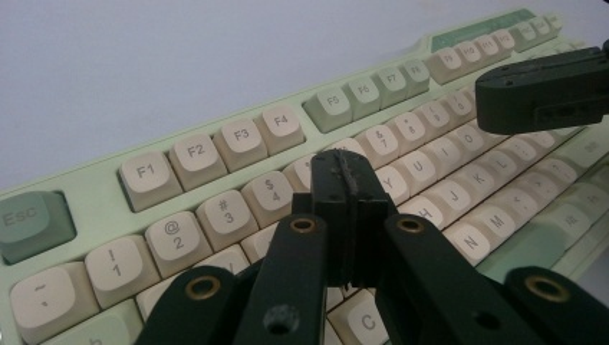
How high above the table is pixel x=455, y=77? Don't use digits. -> thirty-two millimetres
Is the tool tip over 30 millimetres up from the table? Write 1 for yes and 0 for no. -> 1
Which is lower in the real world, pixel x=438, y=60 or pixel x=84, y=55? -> pixel x=84, y=55
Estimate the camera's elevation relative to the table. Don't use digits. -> one hundred forty-one millimetres
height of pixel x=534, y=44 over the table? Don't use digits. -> thirty-four millimetres
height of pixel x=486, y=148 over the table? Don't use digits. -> twenty-nine millimetres
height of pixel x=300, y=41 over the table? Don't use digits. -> zero millimetres
